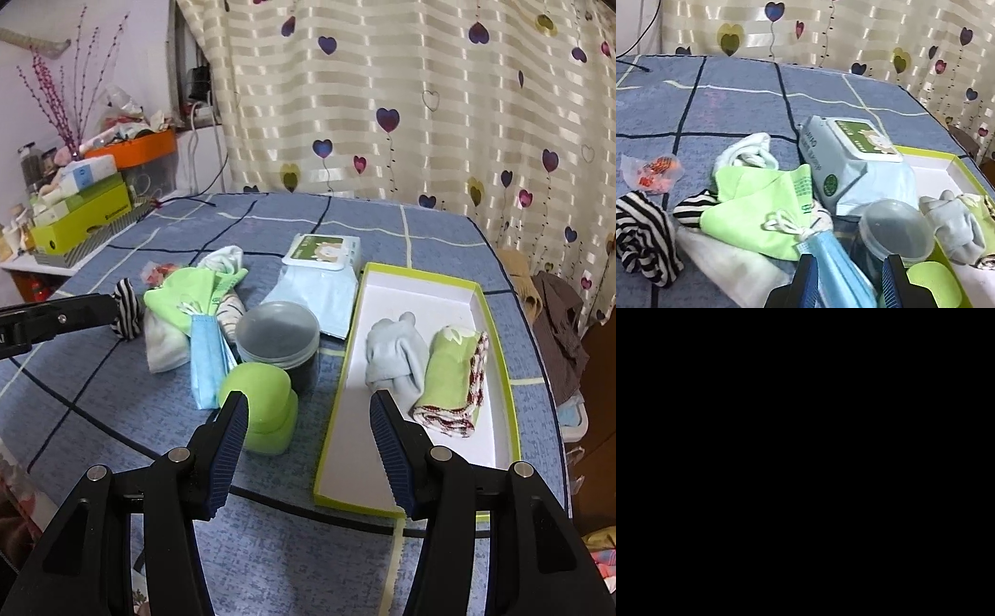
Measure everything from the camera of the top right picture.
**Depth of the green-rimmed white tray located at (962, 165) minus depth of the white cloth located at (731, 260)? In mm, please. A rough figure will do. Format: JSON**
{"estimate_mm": 203}

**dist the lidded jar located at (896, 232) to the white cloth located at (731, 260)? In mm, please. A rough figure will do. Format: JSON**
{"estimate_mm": 140}

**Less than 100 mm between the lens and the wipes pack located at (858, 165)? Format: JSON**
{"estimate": false}

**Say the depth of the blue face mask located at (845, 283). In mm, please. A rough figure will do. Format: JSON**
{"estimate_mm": 199}

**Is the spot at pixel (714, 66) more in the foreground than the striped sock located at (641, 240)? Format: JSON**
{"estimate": false}

